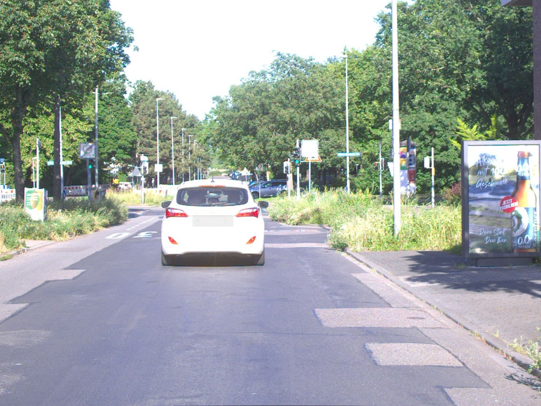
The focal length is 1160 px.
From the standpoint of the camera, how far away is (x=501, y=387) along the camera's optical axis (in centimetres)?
877

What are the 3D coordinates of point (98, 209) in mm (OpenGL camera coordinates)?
(-6123, -243, -41256)

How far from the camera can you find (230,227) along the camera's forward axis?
18917 mm

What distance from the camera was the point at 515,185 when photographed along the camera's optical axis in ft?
60.9

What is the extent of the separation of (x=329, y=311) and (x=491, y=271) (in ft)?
17.6

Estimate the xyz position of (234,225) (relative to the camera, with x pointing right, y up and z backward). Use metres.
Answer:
(-0.59, -0.37, -18.98)

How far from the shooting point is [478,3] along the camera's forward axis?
63.6 metres

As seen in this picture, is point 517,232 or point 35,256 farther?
point 35,256

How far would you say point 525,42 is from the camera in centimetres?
5691

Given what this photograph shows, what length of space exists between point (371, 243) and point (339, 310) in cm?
1053

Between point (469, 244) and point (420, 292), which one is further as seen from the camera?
point (469, 244)

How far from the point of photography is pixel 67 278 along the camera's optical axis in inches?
699

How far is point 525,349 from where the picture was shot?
10455mm

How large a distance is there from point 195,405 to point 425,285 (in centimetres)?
909

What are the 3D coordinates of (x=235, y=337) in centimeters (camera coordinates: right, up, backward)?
(-34, -129, -1124)

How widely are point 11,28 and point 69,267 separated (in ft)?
41.2

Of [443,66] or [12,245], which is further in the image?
[443,66]

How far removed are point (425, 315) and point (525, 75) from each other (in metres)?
45.4

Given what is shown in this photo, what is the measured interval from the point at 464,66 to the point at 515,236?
40.6 metres

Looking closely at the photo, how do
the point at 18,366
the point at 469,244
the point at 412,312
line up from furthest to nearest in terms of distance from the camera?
the point at 469,244
the point at 412,312
the point at 18,366

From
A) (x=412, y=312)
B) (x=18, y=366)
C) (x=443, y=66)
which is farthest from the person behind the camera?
(x=443, y=66)

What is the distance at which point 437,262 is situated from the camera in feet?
65.1

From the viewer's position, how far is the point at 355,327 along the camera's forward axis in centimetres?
1203
